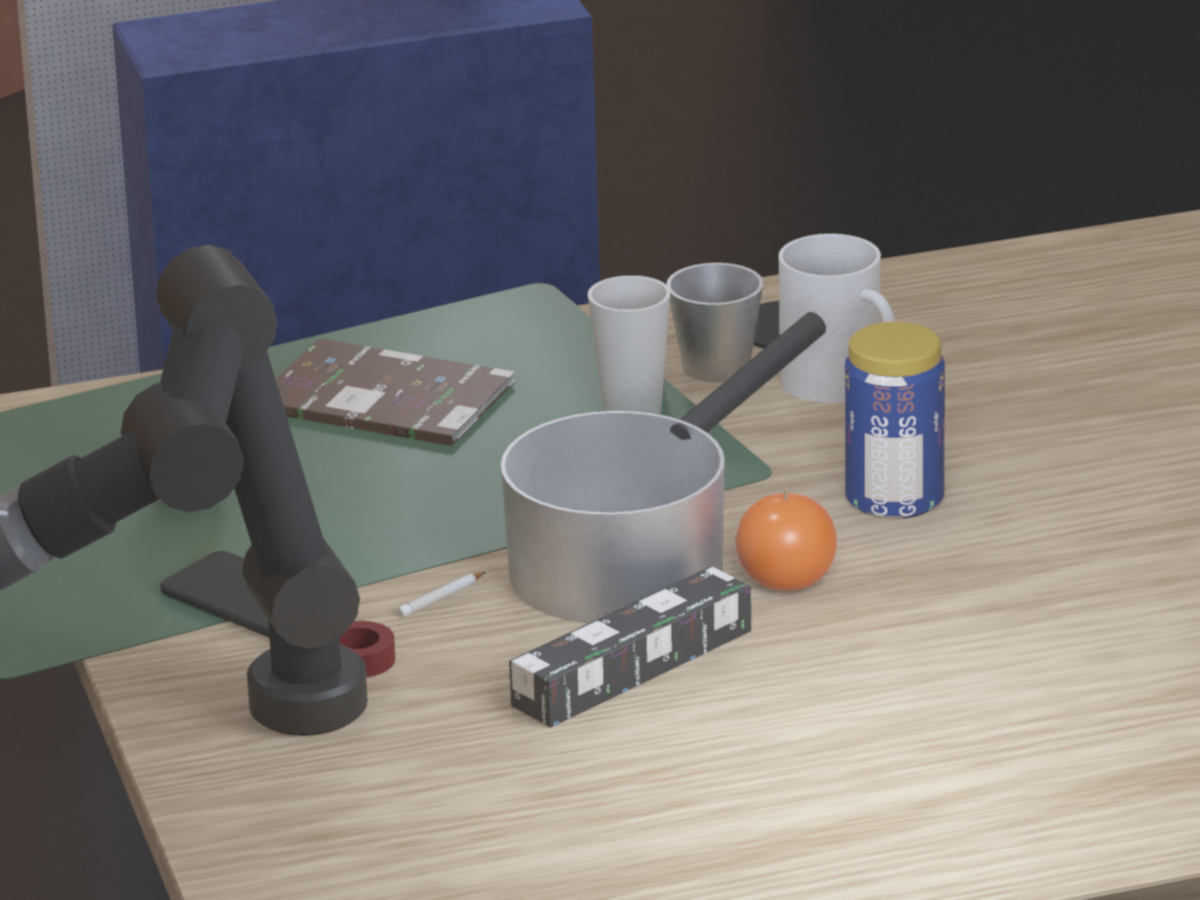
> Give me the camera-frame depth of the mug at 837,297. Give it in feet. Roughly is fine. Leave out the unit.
13
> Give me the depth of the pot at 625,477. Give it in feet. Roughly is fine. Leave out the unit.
12
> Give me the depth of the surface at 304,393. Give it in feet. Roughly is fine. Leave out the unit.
13
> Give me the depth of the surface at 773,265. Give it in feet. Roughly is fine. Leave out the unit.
21
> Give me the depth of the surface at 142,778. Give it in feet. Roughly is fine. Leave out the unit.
11
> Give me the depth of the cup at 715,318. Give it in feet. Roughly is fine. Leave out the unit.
13
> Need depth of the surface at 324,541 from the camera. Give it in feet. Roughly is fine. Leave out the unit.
11
